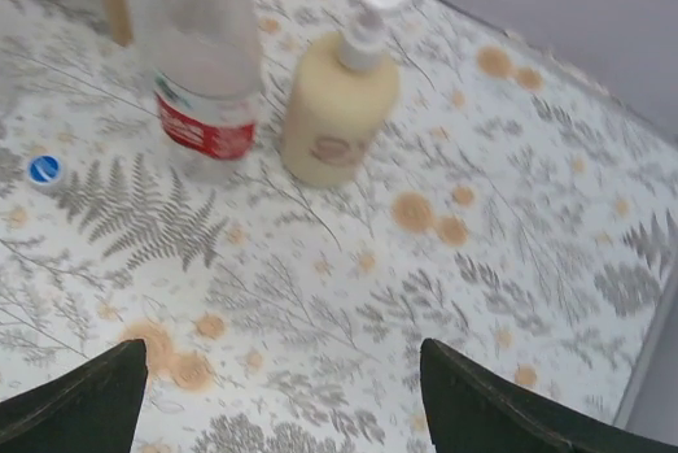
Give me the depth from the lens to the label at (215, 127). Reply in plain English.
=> 36.4 centimetres or so.
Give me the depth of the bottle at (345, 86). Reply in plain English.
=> 34.5 centimetres or so.
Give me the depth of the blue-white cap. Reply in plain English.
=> 41.5 centimetres or so.
